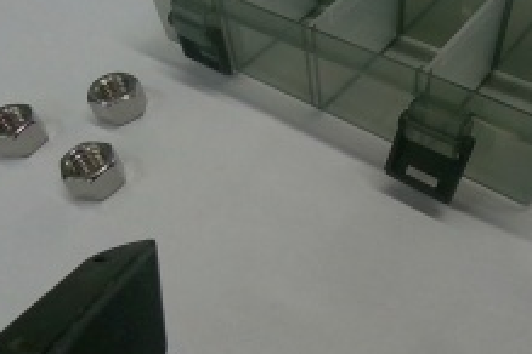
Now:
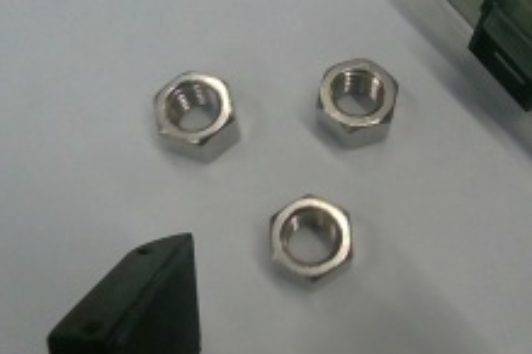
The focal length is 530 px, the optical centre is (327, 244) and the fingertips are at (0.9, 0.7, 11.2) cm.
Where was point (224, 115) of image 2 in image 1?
[30, 119]
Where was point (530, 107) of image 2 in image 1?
[231, 74]
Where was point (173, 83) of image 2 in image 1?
out of view
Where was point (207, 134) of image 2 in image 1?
[19, 131]
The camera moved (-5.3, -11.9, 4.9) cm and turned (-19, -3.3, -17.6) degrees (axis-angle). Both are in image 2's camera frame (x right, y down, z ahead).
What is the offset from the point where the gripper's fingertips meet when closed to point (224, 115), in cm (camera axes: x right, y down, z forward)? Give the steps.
Match in image 1: (30, 119)
Lens distortion: small
With the camera's turn undone = (30, 119) rotated by (19, 3.3, 17.6) degrees = (108, -180)
Parallax in y = -180 - 115 = -295 px
Pixels from centre = -180 - 244 = -424 px
Depth = (focal length * move down - pixels from centre * move ahead) / parallax = (530 * (-11.9) - (-424) * 4.9) / (-295) = (-6307 - (-2077.6)) / (-295) = -4229.4 / (-295) = 14.3 cm
Right of the camera = (x - centre x) * depth / focal length = (224 - 327) * 14.3 / 530 = -2.8 cm
Down from the camera = (y - centre y) * depth / focal length = (115 - 244) * 14.3 / 530 = -3.5 cm
Offset = (right, down, depth) - fingertips = (-2.8, -3.5, 14.3) - (0.9, 0.7, 11.2) = (-3.7, -4.2, 3.1) cm
Between the fingers? no
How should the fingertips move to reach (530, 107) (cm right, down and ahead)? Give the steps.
Match in image 1: (231, 74)
Lens distortion: small
With the camera's turn undone = (231, 74) rotated by (19, 3.3, 17.6) degrees = (343, -170)
Parallax in y = -170 - 107 = -277 px
Pixels from centre = -170 - 244 = -414 px
Depth = (focal length * move down - pixels from centre * move ahead) / parallax = (530 * (-11.9) - (-414) * 4.9) / (-277) = (-6307 - (-2028.6)) / (-277) = -4278.4 / (-277) = 15.4 cm
Right of the camera = (x - centre x) * depth / focal length = (530 - 327) * 15.4 / 530 = 5.9 cm
Down from the camera = (y - centre y) * depth / focal length = (107 - 244) * 15.4 / 530 = -4.0 cm
Offset = (right, down, depth) - fingertips = (5.9, -4.0, 15.4) - (0.9, 0.7, 11.2) = (5.0, -4.7, 4.2) cm
Between the fingers? no
